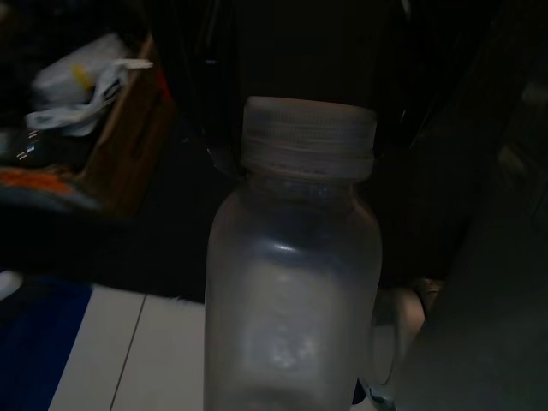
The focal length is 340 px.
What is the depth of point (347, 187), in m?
0.089
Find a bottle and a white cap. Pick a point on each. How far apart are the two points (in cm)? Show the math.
Bottle: pixel (294, 252), depth ≈ 9.3 cm
White cap: pixel (300, 139), depth ≈ 8.2 cm
Offset across the image ≈ 2.8 cm
Depth offset = 9.3 - 8.2 = 1.1 cm
Straight-line distance = √(offset across the image² + depth offset²) = √(2.8² + 1.1²) = 3.0 cm
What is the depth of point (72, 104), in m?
0.423
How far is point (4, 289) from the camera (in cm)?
41.4
